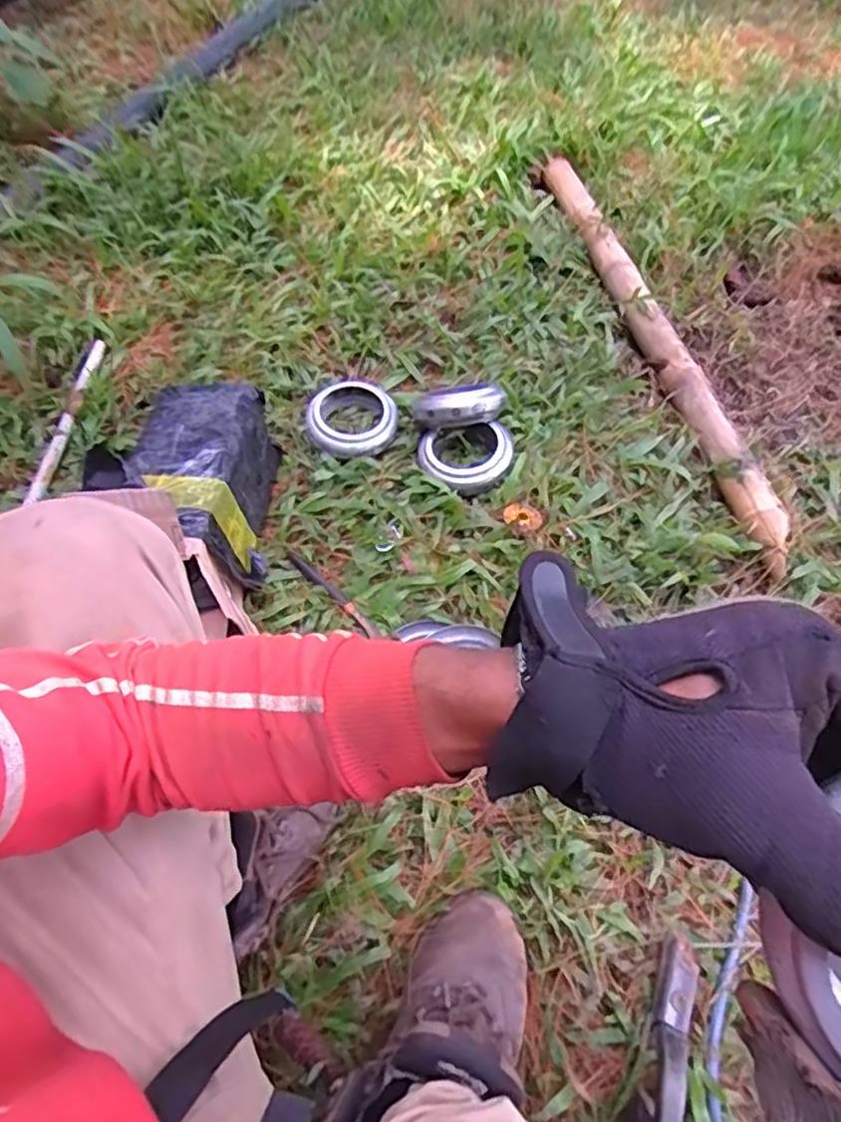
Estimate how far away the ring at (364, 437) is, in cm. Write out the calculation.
Edges: (304, 419), (398, 419)
Actual size ≈ 13.5 cm
Size in pixels = 398 − 304 = 94 px
Focal length ≈ 650 px
Depth = focal length × actual size ÷ size in pixels = 650 × 13.5 ÷ 94 = 93.4 cm
